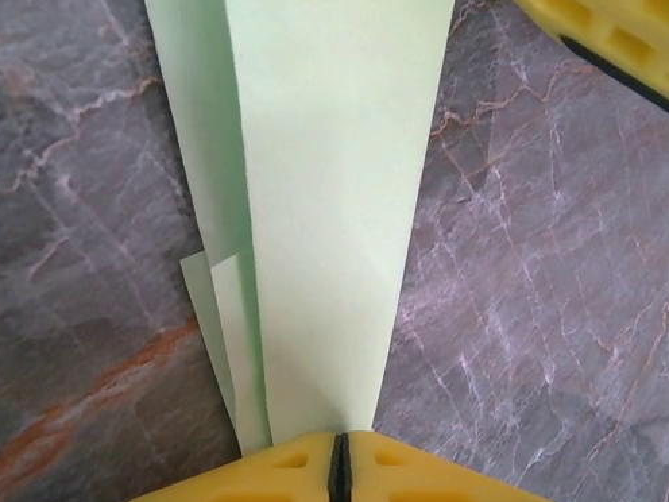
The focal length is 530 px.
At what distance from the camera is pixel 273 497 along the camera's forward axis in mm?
69

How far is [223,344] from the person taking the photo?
0.08 m

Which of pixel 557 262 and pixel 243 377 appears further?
pixel 557 262

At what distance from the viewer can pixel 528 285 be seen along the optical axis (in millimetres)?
126

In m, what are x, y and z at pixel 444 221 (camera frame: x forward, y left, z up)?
(0.106, -0.022, 0.006)

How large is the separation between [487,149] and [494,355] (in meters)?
0.05

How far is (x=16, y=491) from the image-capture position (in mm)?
65

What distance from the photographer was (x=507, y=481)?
131mm

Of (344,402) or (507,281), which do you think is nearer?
(344,402)

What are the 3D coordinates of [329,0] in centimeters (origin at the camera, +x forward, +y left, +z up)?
(7.9, 0.1, 3.7)

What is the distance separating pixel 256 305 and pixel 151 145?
0.089 ft

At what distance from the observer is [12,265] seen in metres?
0.06

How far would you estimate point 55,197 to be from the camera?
64 millimetres

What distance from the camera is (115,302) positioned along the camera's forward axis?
2.74 inches

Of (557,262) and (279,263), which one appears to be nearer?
(279,263)

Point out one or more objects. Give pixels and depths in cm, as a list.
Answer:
- paper (325, 205): 8.4 cm

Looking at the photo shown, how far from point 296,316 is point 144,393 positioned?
0.97 inches

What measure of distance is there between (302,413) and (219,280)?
0.03 metres
